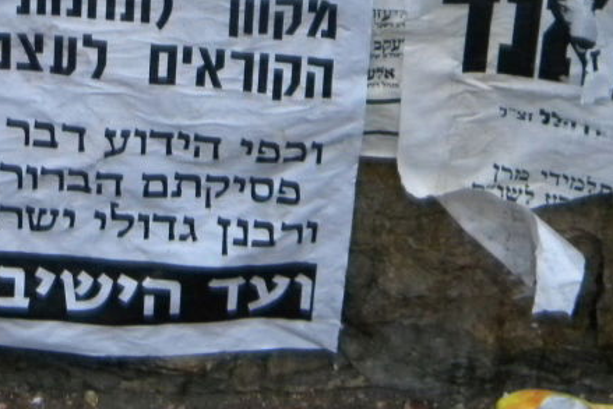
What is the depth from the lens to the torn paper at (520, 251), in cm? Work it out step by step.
Edge pixels: (462, 190), (570, 315)
True size across the view ≈ 12.9 cm
Size in the image = √((570 - 462)² + (315 - 190)²) = 165 px
Focal length ≈ 1940 px
Distance from the camera = focal length · true size / size in the image = 1940 · 12.9 / 165 = 151.7 cm
